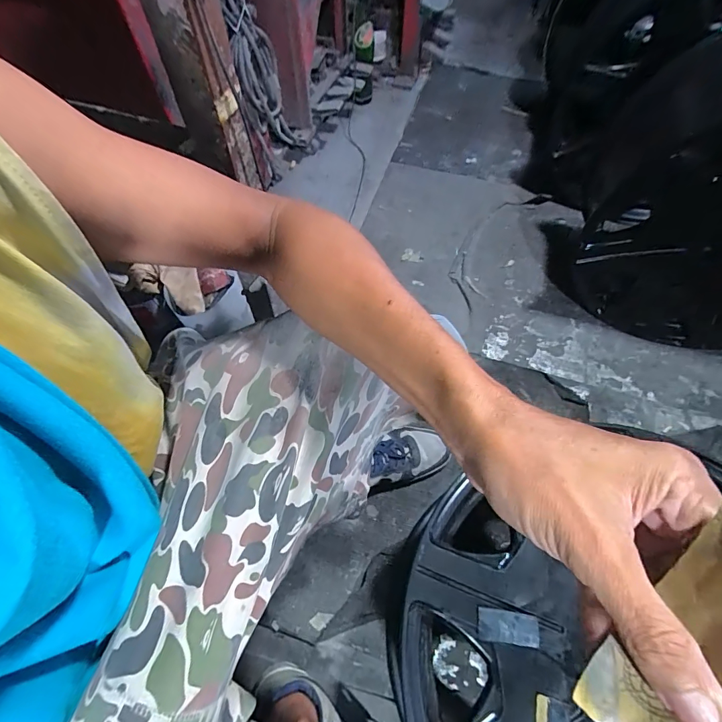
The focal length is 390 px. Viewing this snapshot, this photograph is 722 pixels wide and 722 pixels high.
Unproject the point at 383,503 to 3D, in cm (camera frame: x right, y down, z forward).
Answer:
(4.2, 26.8, 72.6)

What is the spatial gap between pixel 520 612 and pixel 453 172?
3.841ft

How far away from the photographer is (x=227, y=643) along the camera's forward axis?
0.874ft

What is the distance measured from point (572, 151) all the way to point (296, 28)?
757mm

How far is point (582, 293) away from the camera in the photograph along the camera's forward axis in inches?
34.81

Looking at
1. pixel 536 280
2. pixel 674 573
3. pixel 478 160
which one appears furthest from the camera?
pixel 478 160

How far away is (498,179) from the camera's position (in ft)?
4.000

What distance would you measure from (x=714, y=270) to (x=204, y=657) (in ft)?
3.322

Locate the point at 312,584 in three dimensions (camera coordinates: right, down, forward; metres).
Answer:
(-0.082, 0.378, 0.652)

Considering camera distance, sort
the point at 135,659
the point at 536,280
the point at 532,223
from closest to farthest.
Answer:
1. the point at 135,659
2. the point at 536,280
3. the point at 532,223

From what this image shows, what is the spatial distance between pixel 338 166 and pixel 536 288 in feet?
2.466

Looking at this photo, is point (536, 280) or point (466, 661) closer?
point (466, 661)

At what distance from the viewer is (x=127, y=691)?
241 mm

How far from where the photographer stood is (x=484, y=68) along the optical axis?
4.949ft

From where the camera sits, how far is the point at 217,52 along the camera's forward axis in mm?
371

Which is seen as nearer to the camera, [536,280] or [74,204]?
[74,204]

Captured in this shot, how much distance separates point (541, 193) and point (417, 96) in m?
0.597

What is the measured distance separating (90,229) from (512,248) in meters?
1.030

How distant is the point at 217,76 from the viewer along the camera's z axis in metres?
0.384

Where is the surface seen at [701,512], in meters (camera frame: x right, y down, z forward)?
(0.129, 0.058, 0.146)

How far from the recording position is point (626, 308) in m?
0.896

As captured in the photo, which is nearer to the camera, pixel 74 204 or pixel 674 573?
pixel 674 573

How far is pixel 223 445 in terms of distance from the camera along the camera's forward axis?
30.9cm
